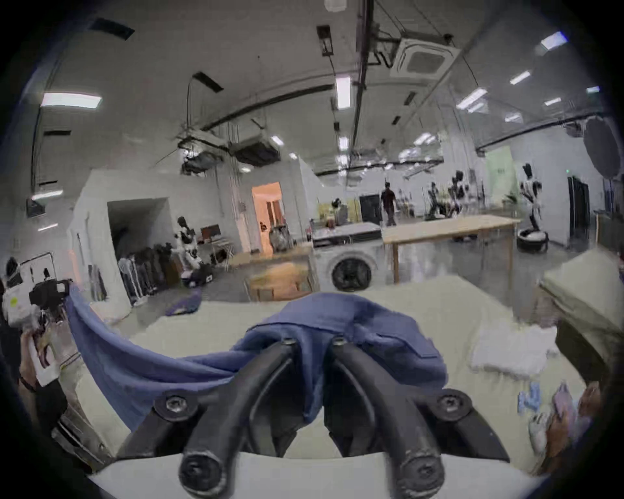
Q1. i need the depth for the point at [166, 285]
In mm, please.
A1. About 3964 millimeters from the camera.

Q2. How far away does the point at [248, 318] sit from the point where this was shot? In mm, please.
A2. The point at [248, 318] sits about 949 millimeters away.

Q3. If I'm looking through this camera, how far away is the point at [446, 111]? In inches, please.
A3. 161 inches or so.

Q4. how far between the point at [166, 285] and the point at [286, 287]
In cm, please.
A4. It's about 436 centimeters.

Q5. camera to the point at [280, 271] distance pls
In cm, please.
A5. Roughly 218 centimeters.

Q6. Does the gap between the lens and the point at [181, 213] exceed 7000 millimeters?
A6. no

